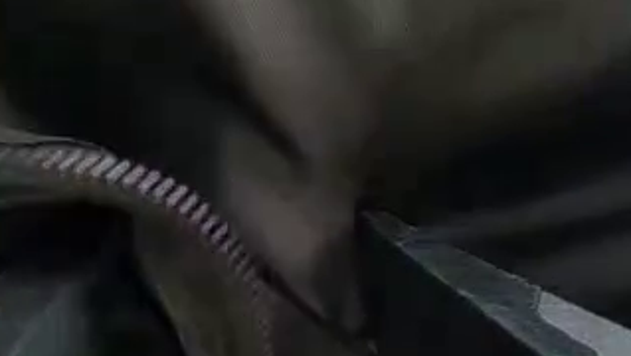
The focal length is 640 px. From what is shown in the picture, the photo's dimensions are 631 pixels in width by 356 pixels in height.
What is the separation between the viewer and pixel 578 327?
7.3 centimetres

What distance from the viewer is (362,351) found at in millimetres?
118

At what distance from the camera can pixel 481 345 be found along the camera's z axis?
7.7 centimetres

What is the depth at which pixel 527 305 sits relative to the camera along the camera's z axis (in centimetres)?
7.8
